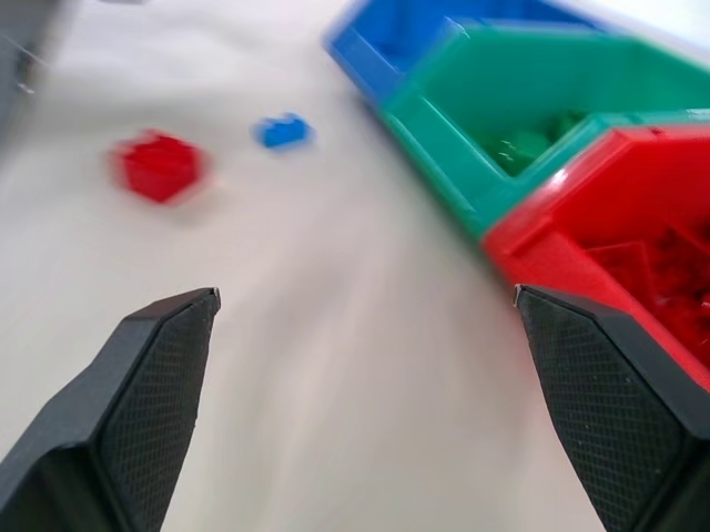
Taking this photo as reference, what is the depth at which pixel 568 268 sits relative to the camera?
16.2cm

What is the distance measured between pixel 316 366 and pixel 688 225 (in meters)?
0.186

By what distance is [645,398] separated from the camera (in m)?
0.062

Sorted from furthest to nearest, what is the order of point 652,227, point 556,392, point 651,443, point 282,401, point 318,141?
1. point 318,141
2. point 652,227
3. point 282,401
4. point 556,392
5. point 651,443

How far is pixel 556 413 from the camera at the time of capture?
3.36 inches

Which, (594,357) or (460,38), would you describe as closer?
(594,357)

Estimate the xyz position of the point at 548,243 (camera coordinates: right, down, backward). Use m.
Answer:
(0.077, -0.008, -0.169)

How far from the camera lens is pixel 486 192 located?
0.194 m

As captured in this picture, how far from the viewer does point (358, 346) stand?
171 mm

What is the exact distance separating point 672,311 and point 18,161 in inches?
12.30

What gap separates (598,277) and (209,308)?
13.2cm

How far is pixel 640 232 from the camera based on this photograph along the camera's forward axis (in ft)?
0.642

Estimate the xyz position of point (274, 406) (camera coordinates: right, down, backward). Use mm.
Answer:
(-25, 48, -148)

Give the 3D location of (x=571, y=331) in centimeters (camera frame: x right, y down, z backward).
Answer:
(4.1, 1.2, -8.0)

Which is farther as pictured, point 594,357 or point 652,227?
point 652,227

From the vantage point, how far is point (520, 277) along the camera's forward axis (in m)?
0.172

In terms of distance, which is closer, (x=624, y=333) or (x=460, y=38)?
(x=624, y=333)

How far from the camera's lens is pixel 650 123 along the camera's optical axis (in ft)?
0.570

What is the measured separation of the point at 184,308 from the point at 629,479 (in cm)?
7.9

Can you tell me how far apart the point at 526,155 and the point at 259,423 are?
0.187 m

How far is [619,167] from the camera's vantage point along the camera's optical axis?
166 mm

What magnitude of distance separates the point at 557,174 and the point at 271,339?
130 mm

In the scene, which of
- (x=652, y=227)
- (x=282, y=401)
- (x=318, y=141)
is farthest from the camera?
(x=318, y=141)
